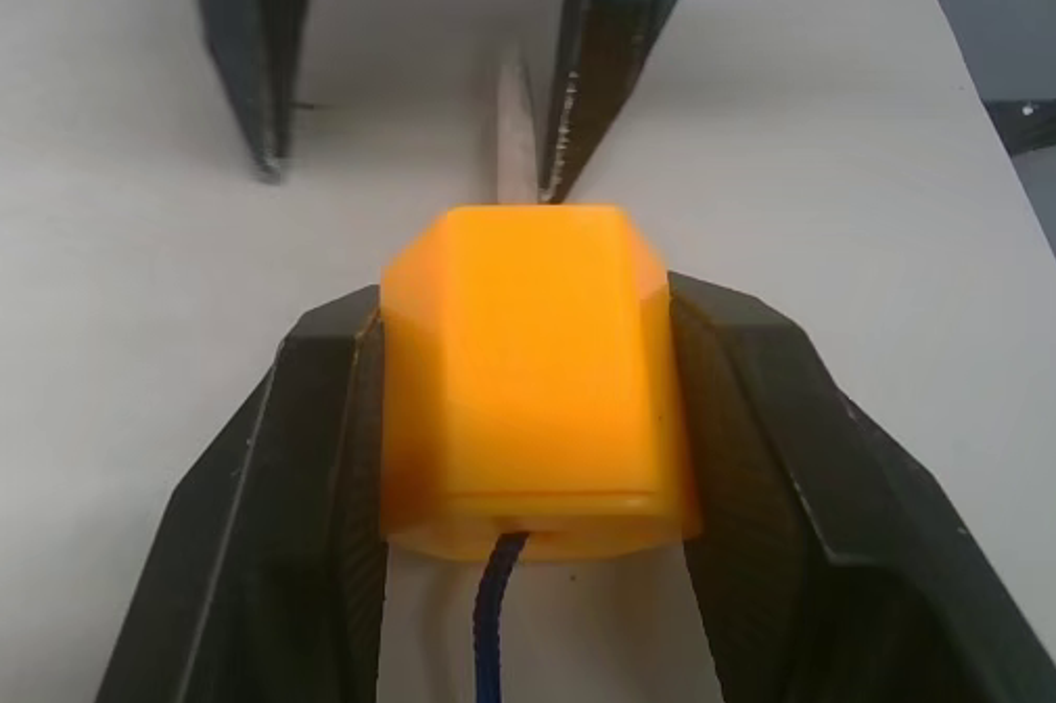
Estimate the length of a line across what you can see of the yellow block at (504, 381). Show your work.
True span ≈ 2.8 cm
Opposite edges: (385, 381), (676, 381)
Span in pixels = 676 - 385 = 291 px
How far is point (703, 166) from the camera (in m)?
0.11
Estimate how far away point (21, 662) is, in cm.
8.1
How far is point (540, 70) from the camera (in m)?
0.12
